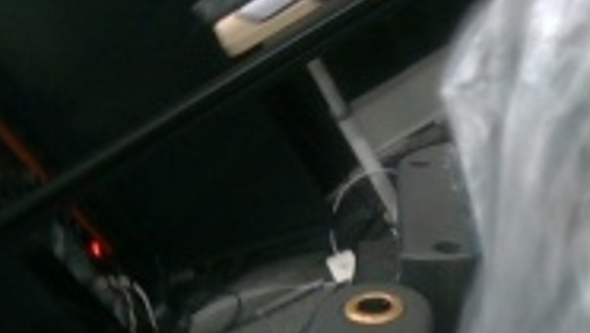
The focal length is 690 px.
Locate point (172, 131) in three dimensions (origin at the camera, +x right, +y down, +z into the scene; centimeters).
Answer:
(-15.6, -4.3, 96.9)

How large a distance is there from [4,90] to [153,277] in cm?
56.9

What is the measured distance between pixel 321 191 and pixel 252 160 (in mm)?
186

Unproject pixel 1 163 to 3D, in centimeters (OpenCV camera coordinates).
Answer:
(-68.3, 0.1, 179.2)

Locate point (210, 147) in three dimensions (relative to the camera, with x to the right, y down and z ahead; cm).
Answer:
(-19.0, -4.1, 171.1)

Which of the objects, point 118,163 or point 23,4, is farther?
point 23,4

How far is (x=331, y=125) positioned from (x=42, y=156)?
73.0 cm

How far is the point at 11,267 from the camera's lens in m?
1.339

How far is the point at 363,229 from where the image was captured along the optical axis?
176.5 cm

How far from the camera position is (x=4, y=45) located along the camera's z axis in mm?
1724

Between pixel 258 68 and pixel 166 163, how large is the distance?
0.831m

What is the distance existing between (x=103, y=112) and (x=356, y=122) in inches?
24.08

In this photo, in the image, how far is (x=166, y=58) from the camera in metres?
1.674

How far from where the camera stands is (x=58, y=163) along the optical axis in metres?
1.856

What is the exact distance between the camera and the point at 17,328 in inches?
50.96

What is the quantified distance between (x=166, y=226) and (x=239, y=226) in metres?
0.187

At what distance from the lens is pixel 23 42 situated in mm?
1716

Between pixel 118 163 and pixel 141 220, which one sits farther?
pixel 141 220

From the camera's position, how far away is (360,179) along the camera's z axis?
5.533ft

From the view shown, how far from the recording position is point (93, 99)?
1.759 m
